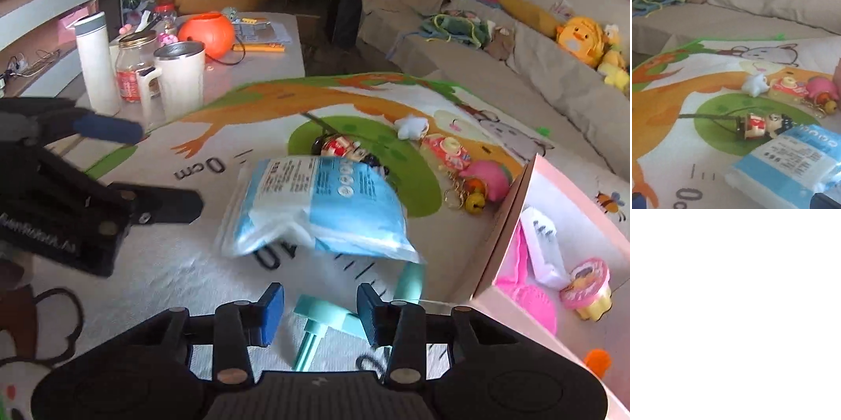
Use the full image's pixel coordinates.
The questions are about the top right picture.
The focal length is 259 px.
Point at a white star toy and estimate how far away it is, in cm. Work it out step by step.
Pixel: (755, 84)
Endpoints: (749, 76), (759, 95)
Size in pixels = sqrt((759 - 749)**2 + (95 - 76)**2) = 21 px
Physical size ~ 3.2 cm
Depth = focal length * physical size / size in pixels = 259 * 3.2 / 21 = 39.5 cm
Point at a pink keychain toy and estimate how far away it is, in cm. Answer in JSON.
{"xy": [823, 92], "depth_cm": 35.2}
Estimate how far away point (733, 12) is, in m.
1.38
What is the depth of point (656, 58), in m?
0.68
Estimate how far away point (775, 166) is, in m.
0.21
